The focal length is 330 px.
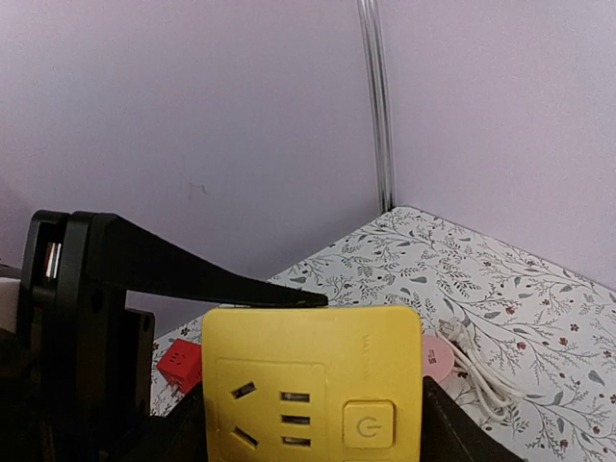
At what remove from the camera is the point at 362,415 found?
0.219 feet

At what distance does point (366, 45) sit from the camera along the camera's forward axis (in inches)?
25.48

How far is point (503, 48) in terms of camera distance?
1.433ft

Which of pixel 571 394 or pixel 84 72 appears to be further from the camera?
pixel 84 72

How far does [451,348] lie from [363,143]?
1.689 ft

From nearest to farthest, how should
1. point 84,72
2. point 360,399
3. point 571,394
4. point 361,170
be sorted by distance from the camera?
1. point 360,399
2. point 571,394
3. point 84,72
4. point 361,170

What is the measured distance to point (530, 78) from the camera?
423mm

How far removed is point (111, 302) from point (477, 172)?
661 mm

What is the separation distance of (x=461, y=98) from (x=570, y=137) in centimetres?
22.4

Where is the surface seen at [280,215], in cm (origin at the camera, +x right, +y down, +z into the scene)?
(-5.9, -2.9, 67.9)

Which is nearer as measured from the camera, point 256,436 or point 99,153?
point 256,436

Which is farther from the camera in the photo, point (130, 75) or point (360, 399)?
point (130, 75)

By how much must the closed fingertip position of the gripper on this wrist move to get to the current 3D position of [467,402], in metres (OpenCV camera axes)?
(0.199, 0.167, 0.249)

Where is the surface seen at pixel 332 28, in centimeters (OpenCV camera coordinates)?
(4.9, -41.7, 59.5)

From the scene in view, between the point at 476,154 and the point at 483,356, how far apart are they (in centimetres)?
38.5

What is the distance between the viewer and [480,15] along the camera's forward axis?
43.8cm

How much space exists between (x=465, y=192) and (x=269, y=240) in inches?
16.82

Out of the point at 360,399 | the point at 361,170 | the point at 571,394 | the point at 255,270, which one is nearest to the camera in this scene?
the point at 360,399

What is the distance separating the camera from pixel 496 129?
0.523 m

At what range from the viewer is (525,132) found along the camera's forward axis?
18.73 inches

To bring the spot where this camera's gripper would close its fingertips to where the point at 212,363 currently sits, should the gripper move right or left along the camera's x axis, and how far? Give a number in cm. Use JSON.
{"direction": "left", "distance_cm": 2.8}

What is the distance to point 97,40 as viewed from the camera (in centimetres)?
37.0

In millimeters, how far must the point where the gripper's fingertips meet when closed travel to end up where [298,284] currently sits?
524

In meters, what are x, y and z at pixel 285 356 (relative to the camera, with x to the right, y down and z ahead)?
(-0.006, 0.031, 0.076)

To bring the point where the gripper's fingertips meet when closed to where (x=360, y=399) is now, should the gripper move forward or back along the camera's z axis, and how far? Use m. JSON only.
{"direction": "back", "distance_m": 0.024}

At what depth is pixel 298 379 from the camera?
7.4 cm

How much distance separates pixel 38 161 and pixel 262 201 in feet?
1.385
